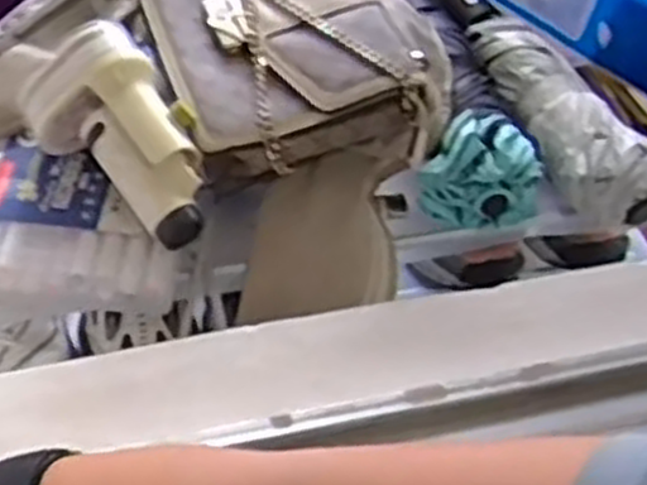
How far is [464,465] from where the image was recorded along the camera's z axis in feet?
0.970

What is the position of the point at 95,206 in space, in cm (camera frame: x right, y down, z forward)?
(-15.2, -2.4, 66.1)

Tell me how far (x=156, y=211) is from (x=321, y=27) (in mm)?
171

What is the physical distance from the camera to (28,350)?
0.754 metres

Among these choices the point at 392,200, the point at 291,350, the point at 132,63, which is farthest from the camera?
the point at 392,200

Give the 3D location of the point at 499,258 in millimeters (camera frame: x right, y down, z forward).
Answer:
(147, 14, 864)

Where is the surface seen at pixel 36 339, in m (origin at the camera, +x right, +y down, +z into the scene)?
(-0.223, 0.075, 0.761)

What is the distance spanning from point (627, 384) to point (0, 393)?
341mm

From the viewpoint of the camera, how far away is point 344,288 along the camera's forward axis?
65.2 centimetres

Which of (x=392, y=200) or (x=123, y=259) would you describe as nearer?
(x=123, y=259)

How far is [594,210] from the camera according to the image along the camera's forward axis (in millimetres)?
711

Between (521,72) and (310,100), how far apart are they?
0.195 meters

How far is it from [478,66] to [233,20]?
199mm

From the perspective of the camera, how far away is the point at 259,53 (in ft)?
2.230

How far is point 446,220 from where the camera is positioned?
0.711m

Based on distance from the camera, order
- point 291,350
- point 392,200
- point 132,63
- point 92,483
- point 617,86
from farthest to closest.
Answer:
1. point 617,86
2. point 392,200
3. point 132,63
4. point 291,350
5. point 92,483

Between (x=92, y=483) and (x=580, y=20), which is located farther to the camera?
(x=580, y=20)

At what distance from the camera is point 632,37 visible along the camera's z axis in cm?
78.8

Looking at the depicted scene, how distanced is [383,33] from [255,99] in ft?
0.321

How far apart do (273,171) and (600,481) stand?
41.4 centimetres

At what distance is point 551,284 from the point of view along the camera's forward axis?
64.8 centimetres

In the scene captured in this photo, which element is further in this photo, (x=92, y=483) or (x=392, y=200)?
(x=392, y=200)

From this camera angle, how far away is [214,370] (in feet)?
1.911
